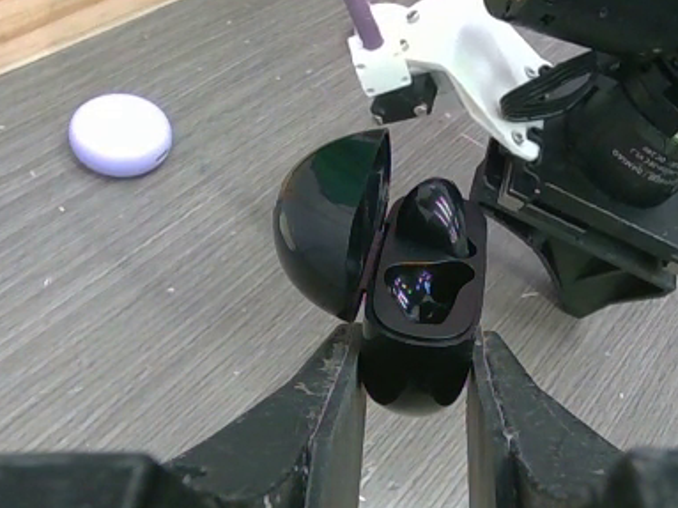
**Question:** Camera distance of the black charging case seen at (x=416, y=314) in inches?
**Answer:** 4.6 inches

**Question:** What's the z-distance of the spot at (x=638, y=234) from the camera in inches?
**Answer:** 10.4 inches

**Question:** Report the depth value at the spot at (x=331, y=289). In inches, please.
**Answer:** 4.4 inches

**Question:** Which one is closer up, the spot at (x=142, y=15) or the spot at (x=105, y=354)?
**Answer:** The spot at (x=105, y=354)

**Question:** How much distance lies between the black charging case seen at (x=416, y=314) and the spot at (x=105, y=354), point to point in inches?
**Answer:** 9.0 inches

